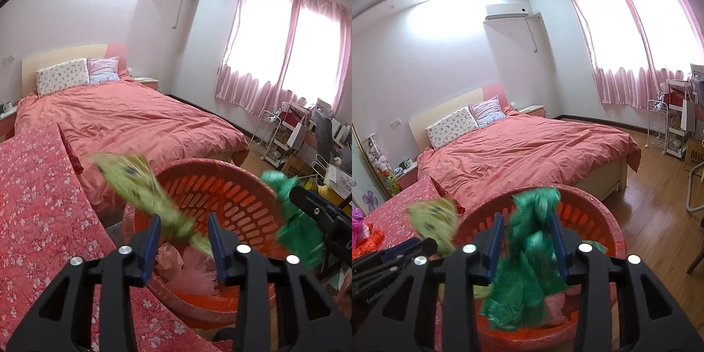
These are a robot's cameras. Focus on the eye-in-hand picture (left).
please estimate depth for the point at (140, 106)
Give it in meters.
~1.177 meters

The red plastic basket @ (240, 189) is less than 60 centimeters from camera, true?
yes

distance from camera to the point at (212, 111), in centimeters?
~254.7 centimeters

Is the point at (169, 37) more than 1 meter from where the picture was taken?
yes

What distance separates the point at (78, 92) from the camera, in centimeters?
~137.9 centimeters

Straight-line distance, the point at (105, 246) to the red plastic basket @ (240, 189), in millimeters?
~271 millimeters

